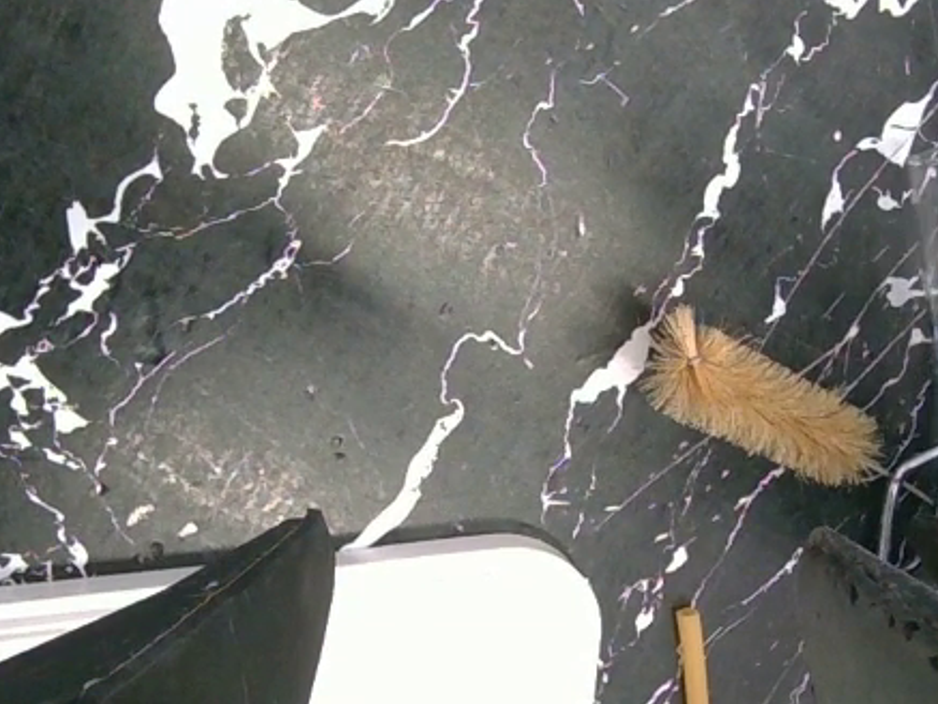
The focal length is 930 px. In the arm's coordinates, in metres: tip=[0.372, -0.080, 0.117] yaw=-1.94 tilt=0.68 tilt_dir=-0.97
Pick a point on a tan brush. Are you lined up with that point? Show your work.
Tan brush: pixel (724, 389)
Going straight down, the gripper lands at: (399, 383)
Offset right in the picture ≈ 0.078 m
Offset up in the picture ≈ -0.003 m
Picture right, in the arm's axes = (cos(yaw), sin(yaw)) = (cos(-1.94), sin(-1.94)) = (-0.361, -0.933)
Picture up, in the arm's axes = (-sin(yaw), cos(yaw)) = (0.933, -0.361)
Move = offset right × picture right + offset up × picture up = 0.078 × (-0.361, -0.933) + (-0.003) × (0.933, -0.361) = (-0.031, -0.072) m
Goal = tip + move = (0.372, -0.080) + (-0.031, -0.072) = (0.341, -0.152) m
Length of the move = √((-0.031)² + (-0.072)²) = 0.078 m
Lined up (within 0.02 m)? 0.078 ≥ 0.02, so no
